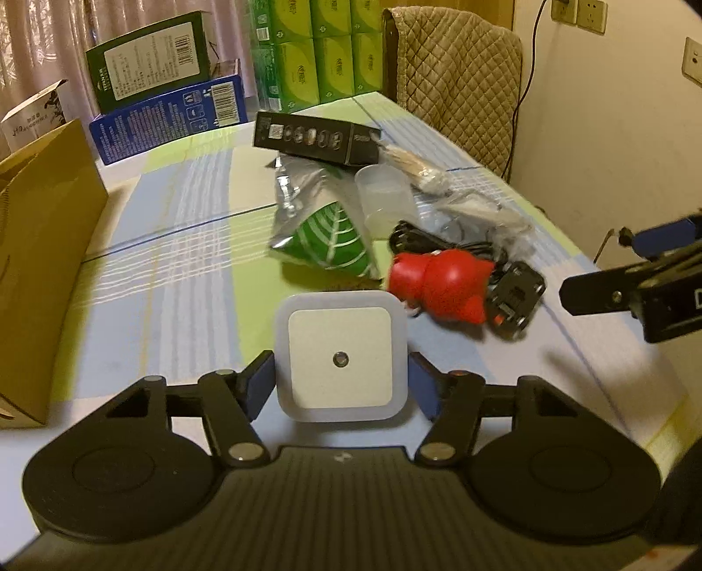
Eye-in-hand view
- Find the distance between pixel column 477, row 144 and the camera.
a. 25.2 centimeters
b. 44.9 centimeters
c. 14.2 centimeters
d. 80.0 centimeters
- d
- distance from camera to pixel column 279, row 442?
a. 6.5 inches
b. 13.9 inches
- a
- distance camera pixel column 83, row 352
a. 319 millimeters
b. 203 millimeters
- b
